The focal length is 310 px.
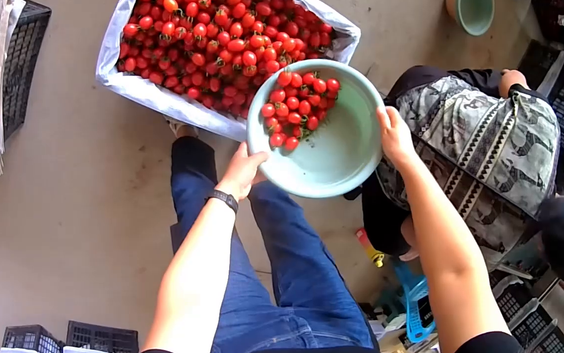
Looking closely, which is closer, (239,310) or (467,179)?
(239,310)

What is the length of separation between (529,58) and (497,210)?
4.741 ft

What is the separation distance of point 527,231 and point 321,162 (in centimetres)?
49.9

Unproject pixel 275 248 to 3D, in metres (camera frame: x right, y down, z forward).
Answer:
(-0.015, 0.173, 0.723)

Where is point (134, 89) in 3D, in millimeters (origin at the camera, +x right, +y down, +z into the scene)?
(-307, -176, 561)

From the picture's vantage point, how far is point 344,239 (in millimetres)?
1756

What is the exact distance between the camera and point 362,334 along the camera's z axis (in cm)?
53.1

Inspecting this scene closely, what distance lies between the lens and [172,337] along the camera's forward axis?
29.4 centimetres

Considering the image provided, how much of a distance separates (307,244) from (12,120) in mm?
1007

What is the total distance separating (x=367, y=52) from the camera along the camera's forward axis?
3.501 feet

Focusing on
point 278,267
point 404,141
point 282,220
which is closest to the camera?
point 404,141

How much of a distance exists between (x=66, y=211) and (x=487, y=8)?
2.190 m

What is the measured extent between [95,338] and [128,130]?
1.487 m

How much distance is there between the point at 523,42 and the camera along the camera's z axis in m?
1.238

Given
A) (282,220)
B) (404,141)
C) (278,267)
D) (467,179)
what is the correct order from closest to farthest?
1. (404,141)
2. (467,179)
3. (278,267)
4. (282,220)

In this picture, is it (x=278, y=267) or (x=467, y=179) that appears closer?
(x=467, y=179)

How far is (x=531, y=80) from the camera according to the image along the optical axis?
1.291m

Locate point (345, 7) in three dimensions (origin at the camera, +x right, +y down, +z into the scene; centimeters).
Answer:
(23.1, -58.8, 94.2)

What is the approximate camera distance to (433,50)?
1.148 metres

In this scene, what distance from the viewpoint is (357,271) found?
202.0 cm

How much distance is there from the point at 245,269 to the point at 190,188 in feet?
0.770

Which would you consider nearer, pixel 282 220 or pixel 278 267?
pixel 278 267

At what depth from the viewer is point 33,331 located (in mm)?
1394
